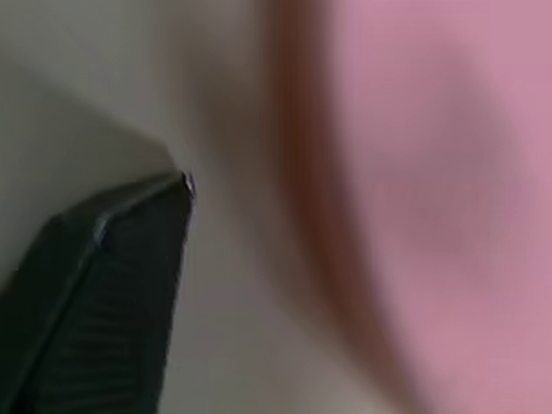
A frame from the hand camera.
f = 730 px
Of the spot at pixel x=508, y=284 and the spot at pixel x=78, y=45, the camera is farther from the spot at pixel x=508, y=284.
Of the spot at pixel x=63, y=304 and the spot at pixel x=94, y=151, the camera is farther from the spot at pixel x=94, y=151.
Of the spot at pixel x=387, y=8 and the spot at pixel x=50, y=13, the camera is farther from the spot at pixel x=387, y=8.
